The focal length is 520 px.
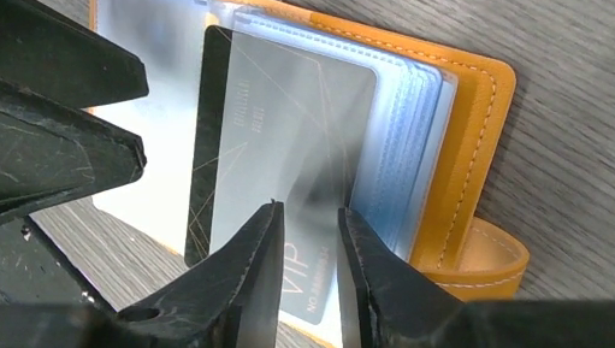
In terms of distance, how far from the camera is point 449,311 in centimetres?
7.7

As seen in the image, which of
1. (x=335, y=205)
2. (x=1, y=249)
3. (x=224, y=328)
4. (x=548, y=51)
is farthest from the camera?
(x=1, y=249)

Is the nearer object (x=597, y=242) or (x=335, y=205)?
(x=597, y=242)

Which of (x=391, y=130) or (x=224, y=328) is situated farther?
(x=391, y=130)

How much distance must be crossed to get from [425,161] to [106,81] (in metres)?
0.10

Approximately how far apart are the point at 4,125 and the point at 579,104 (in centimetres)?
13.2

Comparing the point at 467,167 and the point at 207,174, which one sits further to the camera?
the point at 207,174

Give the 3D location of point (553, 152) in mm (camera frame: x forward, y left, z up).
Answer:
(122, -58, 5)

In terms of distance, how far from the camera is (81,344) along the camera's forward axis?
3.5 cm

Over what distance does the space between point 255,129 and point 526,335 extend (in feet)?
0.41

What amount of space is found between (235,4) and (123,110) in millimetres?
64

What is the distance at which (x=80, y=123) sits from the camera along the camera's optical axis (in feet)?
0.42

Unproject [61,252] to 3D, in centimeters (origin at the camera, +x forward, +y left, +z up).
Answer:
(27.6, 12.9, -4.1)

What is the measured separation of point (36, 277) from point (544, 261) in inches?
10.50

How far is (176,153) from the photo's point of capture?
0.18 m

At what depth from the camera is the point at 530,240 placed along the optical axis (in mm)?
130

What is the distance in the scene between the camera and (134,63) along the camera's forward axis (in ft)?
0.54

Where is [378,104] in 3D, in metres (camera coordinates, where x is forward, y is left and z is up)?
(0.133, -0.018, 0.018)

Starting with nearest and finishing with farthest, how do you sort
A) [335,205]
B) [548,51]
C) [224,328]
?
[224,328] < [548,51] < [335,205]

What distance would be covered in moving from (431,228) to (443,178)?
1.4 cm

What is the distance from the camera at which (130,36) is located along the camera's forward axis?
0.18m

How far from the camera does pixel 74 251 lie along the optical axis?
0.26 meters

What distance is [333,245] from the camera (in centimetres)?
15.3
